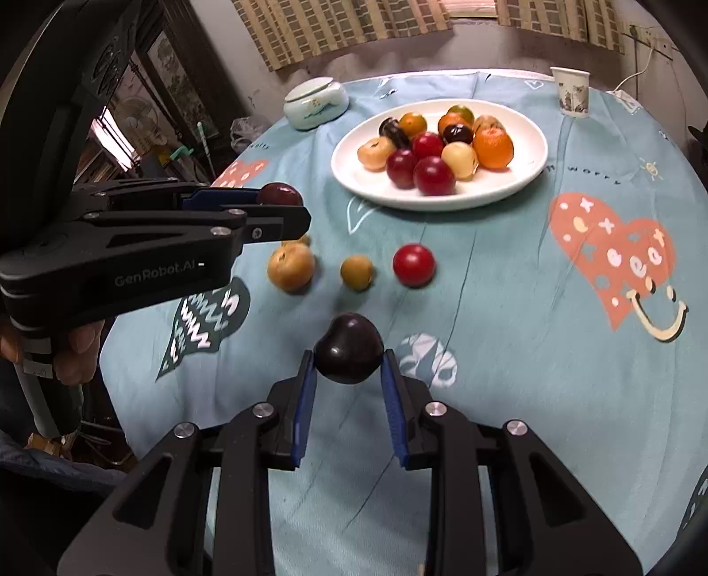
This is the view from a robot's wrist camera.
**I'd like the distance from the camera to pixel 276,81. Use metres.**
Approximately 1.108 m.

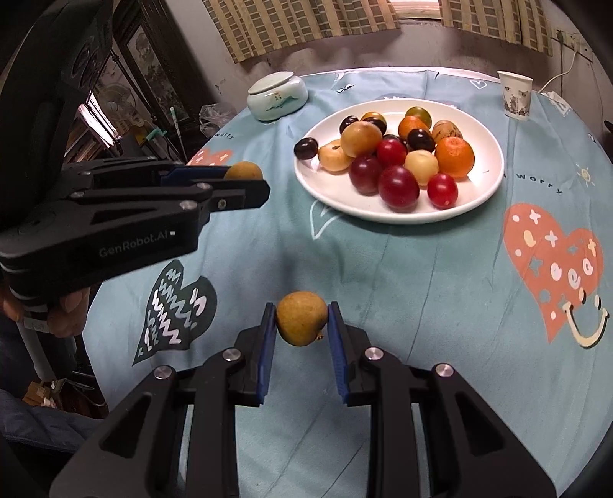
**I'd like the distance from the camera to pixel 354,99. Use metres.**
Approximately 0.385 m.

